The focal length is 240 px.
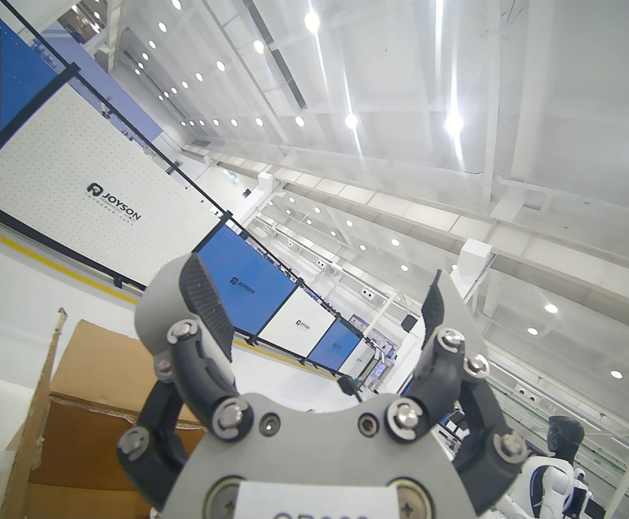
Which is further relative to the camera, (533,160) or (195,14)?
(195,14)

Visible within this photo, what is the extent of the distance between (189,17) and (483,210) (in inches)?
565.54

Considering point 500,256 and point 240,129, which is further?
point 240,129

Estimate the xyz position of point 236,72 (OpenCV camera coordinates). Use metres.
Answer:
(-3.914, -8.535, 10.344)

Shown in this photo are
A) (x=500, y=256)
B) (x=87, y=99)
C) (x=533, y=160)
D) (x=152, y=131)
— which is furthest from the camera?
(x=152, y=131)

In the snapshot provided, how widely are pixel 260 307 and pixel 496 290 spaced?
9123 millimetres

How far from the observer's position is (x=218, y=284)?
2625 mm

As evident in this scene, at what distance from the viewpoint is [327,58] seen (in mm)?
7811

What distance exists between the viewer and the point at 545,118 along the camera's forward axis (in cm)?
529.5

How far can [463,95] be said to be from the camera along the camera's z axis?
6.274 m

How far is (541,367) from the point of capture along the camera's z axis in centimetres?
866.6

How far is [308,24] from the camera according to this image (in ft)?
23.635

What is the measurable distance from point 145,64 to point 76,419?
67.746ft

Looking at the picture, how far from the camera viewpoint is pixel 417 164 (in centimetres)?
858.9

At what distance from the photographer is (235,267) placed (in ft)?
8.812

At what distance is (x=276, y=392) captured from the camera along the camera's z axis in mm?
2602

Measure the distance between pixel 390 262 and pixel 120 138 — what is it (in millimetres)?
10800

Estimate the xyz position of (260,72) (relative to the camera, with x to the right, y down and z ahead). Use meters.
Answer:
(-2.553, -7.855, 9.509)

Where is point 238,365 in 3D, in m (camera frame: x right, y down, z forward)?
(-0.883, 1.135, 2.475)

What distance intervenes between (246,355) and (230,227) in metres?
1.552

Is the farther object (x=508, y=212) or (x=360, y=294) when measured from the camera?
(x=360, y=294)

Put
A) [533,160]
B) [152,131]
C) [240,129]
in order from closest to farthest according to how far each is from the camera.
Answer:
[533,160]
[152,131]
[240,129]

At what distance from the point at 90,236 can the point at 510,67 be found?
846.6 centimetres
